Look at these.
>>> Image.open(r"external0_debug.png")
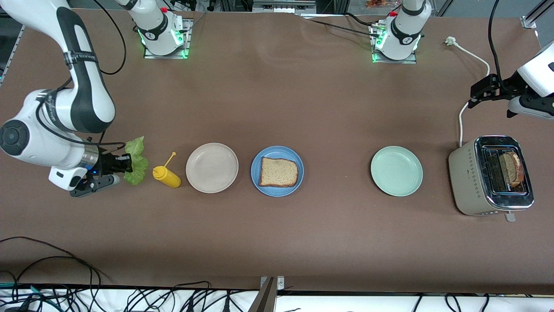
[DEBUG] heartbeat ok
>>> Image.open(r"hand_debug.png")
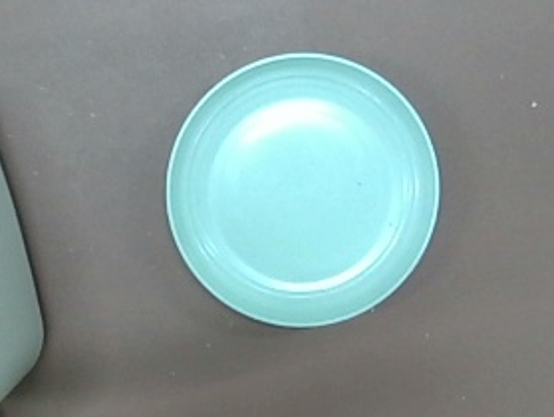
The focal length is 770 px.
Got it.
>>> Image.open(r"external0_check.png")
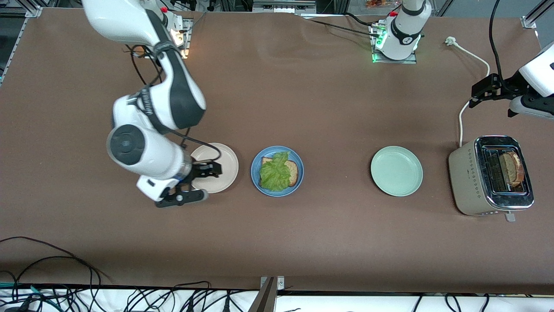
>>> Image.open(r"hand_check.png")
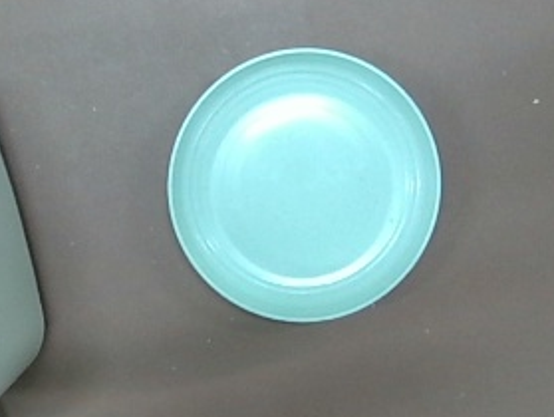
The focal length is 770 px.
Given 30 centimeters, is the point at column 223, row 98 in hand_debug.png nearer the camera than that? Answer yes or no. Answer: no
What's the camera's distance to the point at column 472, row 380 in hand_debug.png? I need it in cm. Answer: Close to 60.5 centimeters.
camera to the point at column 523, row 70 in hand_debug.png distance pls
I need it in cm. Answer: 59.0 centimeters, roughly.
